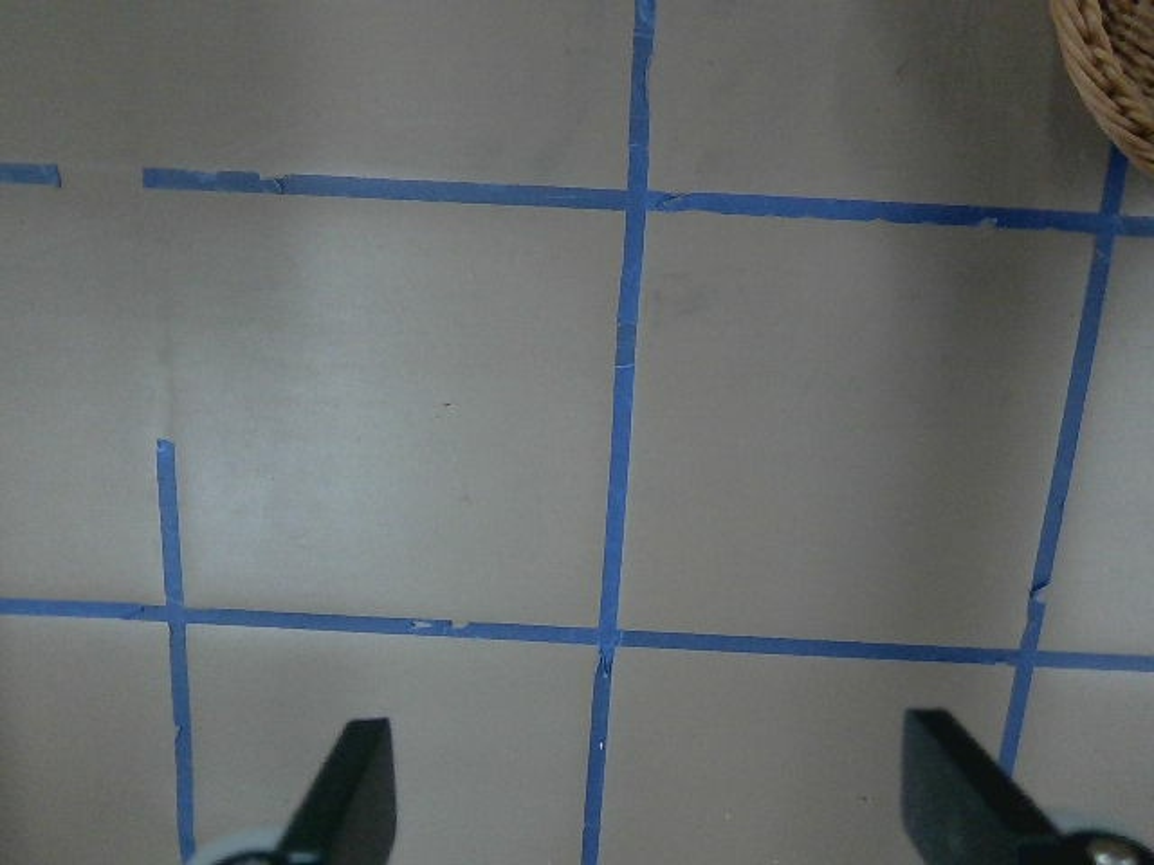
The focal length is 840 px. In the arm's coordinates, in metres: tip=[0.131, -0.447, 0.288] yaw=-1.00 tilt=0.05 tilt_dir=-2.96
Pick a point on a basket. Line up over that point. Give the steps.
Basket: pixel (1104, 35)
Going straight down, the gripper lands at: (614, 454)
Gap right in the image ≈ 0.197 m
Gap up in the image ≈ 0.183 m
Image right, in the arm's axes = (cos(yaw), sin(yaw)) = (cos(-1.00), sin(-1.00)) = (0.540, -0.841)
Image up, in the arm's axes = (-sin(yaw), cos(yaw)) = (0.841, 0.540)
Move = gap right × image right + gap up × image up = 0.197 × (0.540, -0.841) + 0.183 × (0.841, 0.540) = (0.260, -0.067) m
Goal = tip + move = (0.131, -0.447) + (0.260, -0.067) = (0.391, -0.514) m
Length of the move = √(0.260² + (-0.067)²) = 0.268 m
Lined up before moving (within 0.02 m)? 0.268 ≥ 0.02, so no
